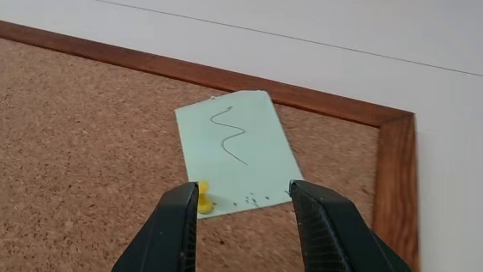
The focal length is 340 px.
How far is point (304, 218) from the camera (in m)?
0.090
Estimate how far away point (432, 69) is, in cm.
23.6
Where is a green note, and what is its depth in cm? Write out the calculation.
Pixel: (237, 153)
Opposite edges: (185, 164), (288, 141)
Size in pixels = √((288 − 185)² + (164 − 141)²) = 106 px
Real size ≈ 5.3 cm
Depth = focal length × real size / size in pixels = 340 × 5.3 / 106 = 17.0 cm
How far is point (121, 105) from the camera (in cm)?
18.8
